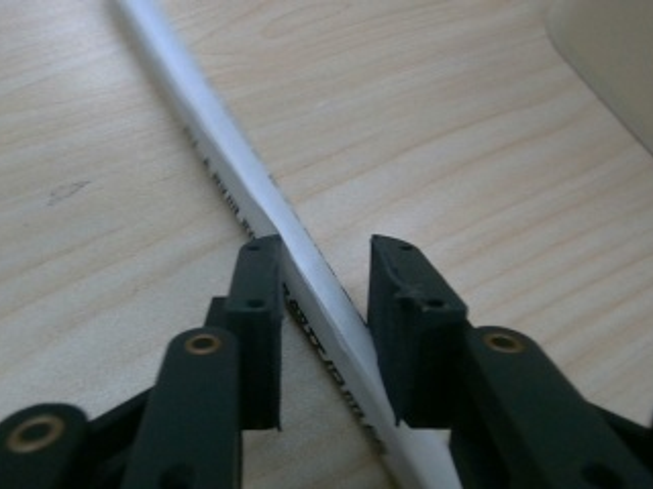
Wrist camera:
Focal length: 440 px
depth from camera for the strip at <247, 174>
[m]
0.123 metres
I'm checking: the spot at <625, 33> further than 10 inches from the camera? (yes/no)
No
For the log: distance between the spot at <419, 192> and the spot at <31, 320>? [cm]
10.9 centimetres
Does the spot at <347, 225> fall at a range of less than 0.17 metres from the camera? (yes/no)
Yes
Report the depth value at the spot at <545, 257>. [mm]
131 millimetres
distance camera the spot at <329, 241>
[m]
0.123 metres
